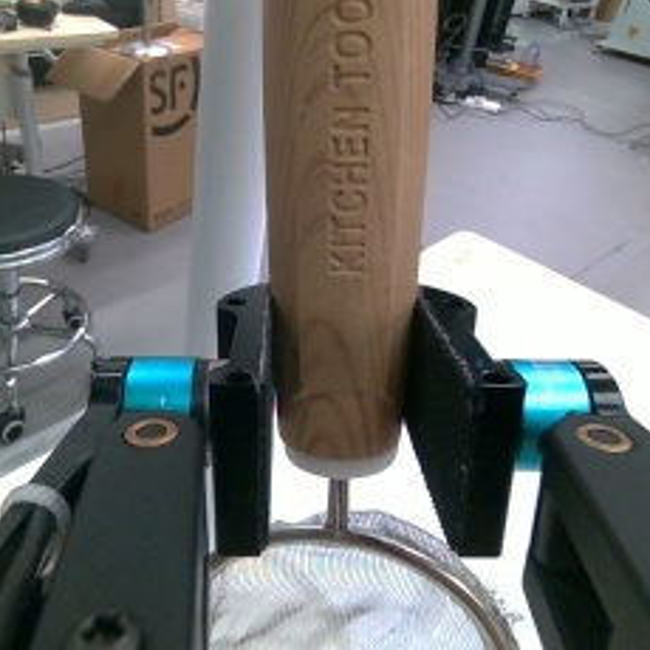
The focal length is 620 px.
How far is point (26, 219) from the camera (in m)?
1.149
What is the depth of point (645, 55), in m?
4.635
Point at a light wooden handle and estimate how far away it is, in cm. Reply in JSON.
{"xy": [351, 21], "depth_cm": 8.5}
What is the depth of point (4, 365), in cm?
140.9
